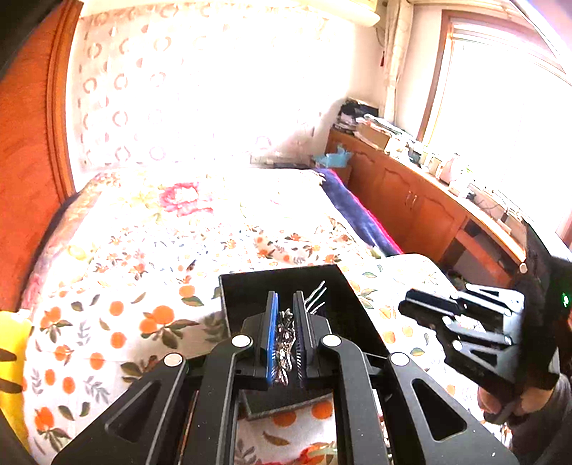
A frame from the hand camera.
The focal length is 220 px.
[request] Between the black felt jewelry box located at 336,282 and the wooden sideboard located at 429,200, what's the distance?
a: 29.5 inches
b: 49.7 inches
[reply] b: 49.7 inches
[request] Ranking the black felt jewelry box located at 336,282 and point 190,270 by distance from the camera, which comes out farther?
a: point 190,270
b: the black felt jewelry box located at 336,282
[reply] a: point 190,270
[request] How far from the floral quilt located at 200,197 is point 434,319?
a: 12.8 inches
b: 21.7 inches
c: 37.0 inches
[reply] c: 37.0 inches
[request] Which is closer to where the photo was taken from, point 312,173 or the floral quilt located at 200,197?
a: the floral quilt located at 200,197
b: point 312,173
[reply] a: the floral quilt located at 200,197
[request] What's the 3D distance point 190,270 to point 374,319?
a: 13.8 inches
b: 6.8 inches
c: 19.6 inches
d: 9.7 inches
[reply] c: 19.6 inches
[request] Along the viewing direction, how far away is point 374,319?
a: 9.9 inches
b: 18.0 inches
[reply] a: 9.9 inches
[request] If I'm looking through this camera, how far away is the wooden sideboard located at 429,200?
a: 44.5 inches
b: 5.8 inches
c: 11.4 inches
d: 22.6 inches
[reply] a: 44.5 inches
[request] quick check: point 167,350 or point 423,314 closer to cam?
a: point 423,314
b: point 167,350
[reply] a: point 423,314
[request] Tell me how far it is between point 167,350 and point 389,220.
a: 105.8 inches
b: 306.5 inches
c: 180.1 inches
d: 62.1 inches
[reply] d: 62.1 inches
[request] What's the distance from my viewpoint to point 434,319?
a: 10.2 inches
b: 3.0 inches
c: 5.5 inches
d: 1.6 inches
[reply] c: 5.5 inches
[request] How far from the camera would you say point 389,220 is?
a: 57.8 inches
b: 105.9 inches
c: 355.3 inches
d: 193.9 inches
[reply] a: 57.8 inches
